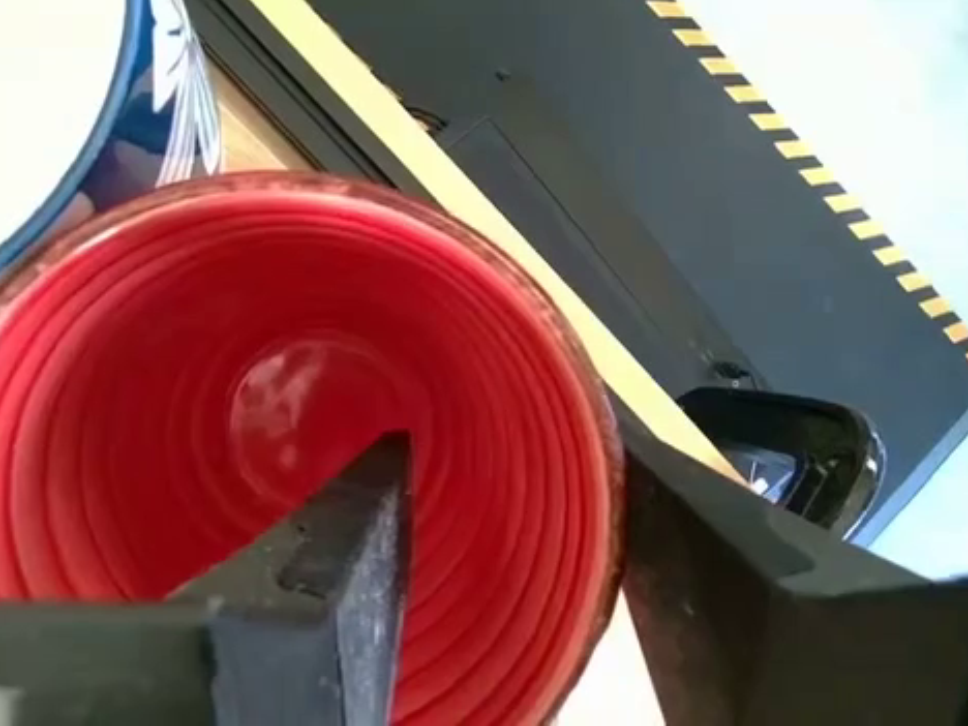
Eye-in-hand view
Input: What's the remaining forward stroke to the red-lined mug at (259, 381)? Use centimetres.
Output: Roughly 3.0 cm ahead of the tips.
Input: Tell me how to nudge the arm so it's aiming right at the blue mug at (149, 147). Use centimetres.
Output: Approximately 4.7 cm left and 5.0 cm up.
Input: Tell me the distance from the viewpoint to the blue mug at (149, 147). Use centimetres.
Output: It's 8.4 cm away.
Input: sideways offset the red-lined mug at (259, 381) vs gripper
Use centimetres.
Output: It's 4.7 cm left.
